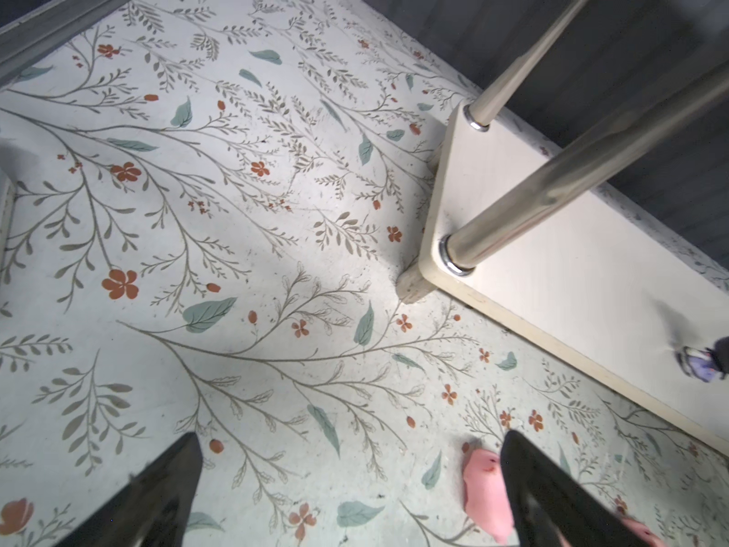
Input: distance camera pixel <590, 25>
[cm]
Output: 43.0 centimetres
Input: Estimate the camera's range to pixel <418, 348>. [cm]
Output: 25.1 centimetres
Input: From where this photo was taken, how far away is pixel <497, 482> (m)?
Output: 0.207 metres
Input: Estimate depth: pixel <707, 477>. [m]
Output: 0.353 metres
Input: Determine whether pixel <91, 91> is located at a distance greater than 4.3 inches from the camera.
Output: yes
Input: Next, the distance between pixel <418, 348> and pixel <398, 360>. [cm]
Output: 2.2 centimetres
